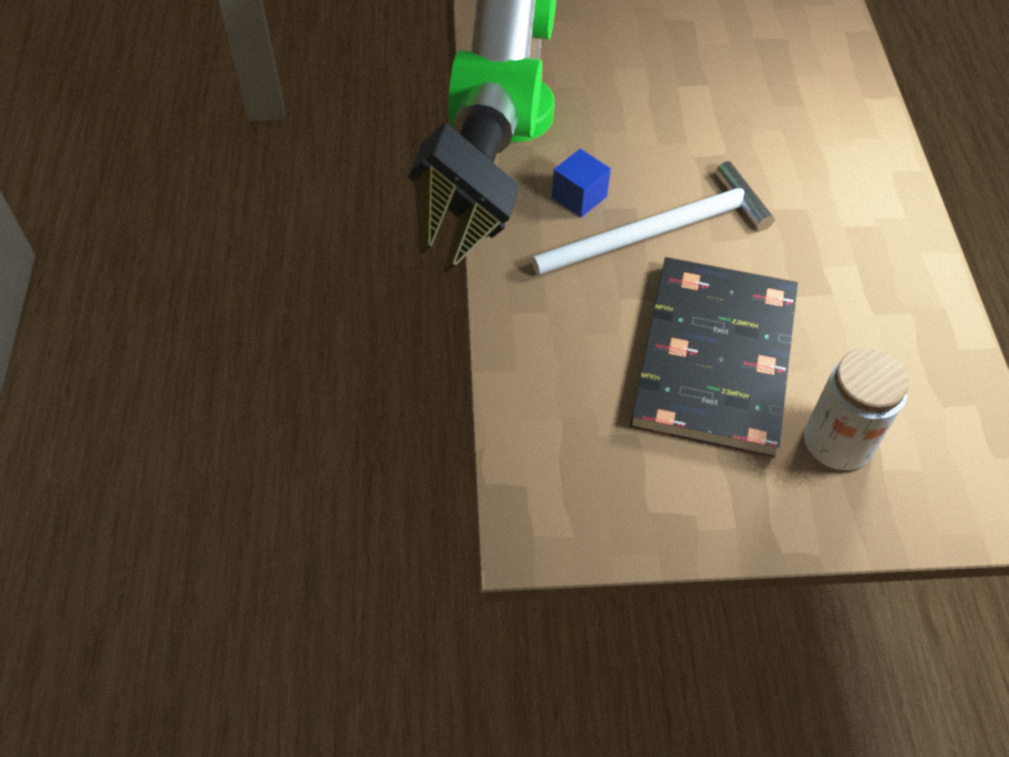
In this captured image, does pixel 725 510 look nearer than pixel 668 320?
Yes

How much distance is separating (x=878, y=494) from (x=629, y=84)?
72.1 cm

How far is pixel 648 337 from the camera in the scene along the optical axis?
1.283 metres

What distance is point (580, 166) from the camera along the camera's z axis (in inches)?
55.06

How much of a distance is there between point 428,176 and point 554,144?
50.6 cm

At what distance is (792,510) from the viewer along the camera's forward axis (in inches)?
46.43

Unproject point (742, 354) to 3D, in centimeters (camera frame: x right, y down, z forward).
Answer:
(28.6, -2.9, 126.9)

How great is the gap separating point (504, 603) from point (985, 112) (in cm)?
180.2

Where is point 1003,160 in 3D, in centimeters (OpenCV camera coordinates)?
(122.5, -53.6, 259.8)

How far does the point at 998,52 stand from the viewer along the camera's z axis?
2.823 metres

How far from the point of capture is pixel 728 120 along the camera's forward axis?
1.528 metres

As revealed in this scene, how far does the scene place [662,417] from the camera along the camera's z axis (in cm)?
121.8

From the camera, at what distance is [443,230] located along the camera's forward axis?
2449mm

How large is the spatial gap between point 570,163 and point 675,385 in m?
0.353

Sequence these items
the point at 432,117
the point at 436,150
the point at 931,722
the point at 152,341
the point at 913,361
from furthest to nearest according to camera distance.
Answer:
the point at 432,117
the point at 152,341
the point at 931,722
the point at 913,361
the point at 436,150

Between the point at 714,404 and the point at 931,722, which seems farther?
the point at 931,722

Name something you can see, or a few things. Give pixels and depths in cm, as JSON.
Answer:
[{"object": "block", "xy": [580, 182], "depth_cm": 138.1}, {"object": "jar", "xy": [856, 408], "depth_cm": 111.1}]

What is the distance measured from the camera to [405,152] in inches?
101.92
